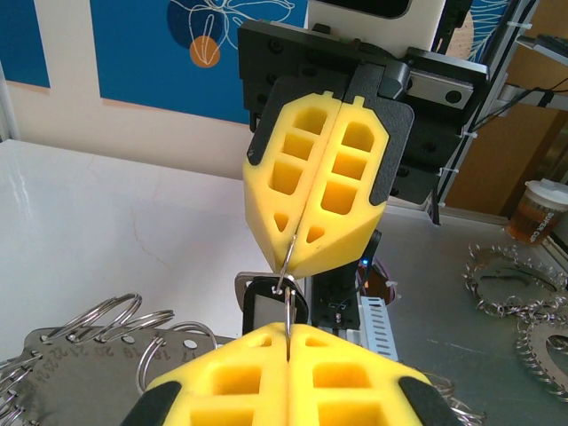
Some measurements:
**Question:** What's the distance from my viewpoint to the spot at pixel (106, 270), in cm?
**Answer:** 51.7 centimetres

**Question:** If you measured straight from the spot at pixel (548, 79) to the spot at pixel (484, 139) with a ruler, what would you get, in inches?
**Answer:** 9.3 inches

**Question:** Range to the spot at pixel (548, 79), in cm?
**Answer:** 67.2 centimetres

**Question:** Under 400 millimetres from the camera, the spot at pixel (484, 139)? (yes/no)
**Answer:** no

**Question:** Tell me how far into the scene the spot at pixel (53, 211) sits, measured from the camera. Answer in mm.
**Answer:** 609 millimetres

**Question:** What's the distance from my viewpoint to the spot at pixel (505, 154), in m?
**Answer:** 0.951 metres

